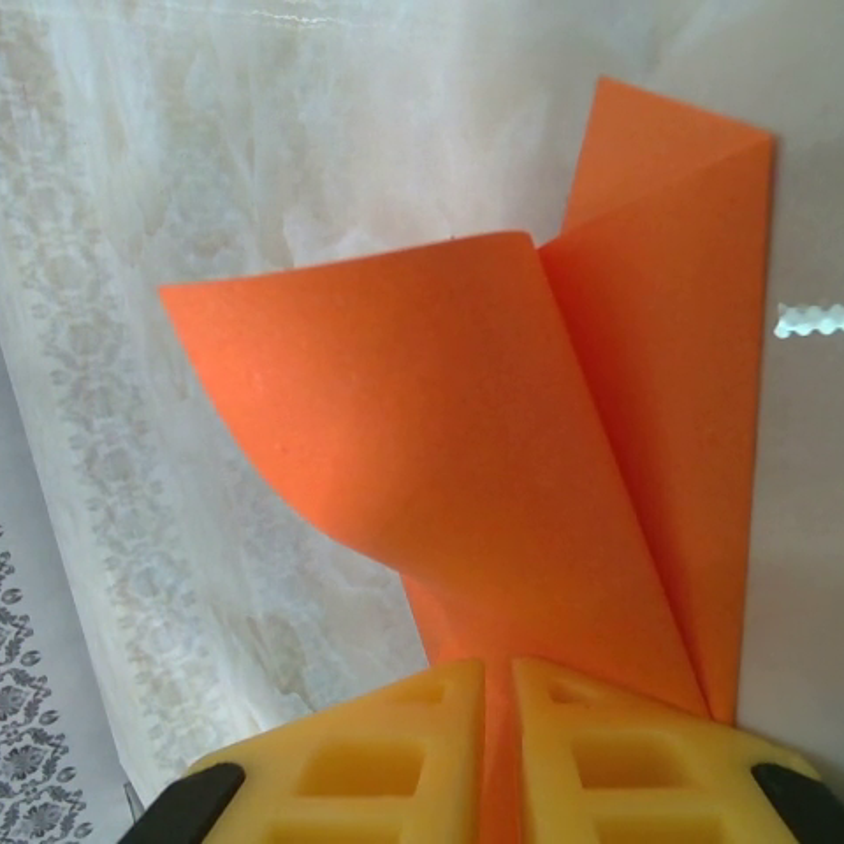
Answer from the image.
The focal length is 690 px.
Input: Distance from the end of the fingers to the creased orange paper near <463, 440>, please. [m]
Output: It measures 0.040 m.
